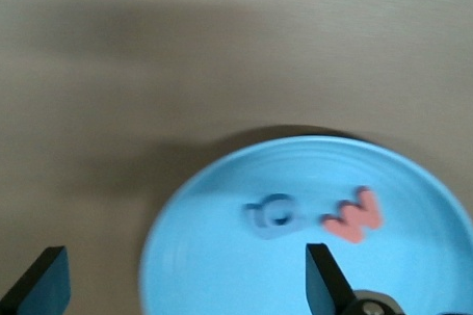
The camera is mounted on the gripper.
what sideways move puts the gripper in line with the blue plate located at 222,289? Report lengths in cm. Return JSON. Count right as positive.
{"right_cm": 1.7}
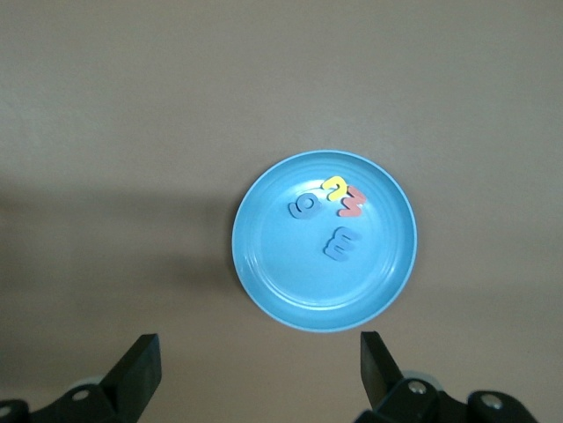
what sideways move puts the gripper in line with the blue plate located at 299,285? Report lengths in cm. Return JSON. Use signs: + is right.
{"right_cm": 3.1}
